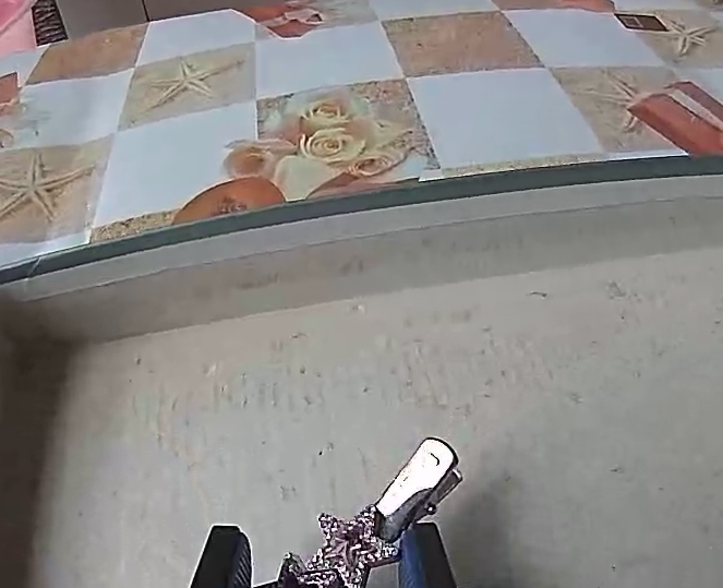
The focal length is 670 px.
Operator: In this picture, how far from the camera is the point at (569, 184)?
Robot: It's roughly 177 millimetres from the lens.
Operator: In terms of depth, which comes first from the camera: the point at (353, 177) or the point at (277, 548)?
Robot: The nearer one is the point at (277, 548).
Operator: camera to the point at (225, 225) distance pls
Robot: That's 173 millimetres.
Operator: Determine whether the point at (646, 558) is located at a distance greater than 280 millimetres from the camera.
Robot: No.
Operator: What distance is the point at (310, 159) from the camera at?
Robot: Looks like 244 millimetres.
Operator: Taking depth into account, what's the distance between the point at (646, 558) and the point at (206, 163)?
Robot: Best guess: 201 millimetres.
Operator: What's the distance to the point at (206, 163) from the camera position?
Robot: It's roughly 250 millimetres from the lens.
